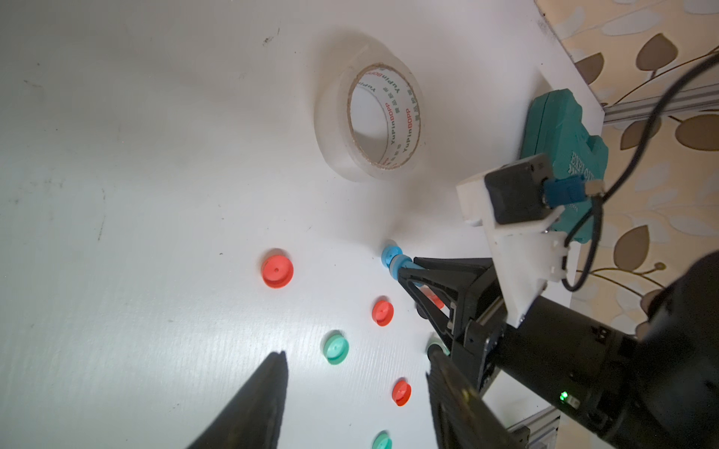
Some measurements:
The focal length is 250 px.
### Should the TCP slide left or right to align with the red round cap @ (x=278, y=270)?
left

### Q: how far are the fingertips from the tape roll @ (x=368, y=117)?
~22 centimeters

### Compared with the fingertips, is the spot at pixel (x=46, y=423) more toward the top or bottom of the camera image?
bottom

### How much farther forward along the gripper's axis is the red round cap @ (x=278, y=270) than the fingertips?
~12 centimeters

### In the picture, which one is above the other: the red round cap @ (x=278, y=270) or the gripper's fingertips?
the red round cap @ (x=278, y=270)

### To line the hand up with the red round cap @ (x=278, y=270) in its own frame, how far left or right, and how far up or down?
7 centimeters left, 4 centimeters down

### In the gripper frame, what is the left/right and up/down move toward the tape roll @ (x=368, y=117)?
1 centimeter right, 6 centimeters up

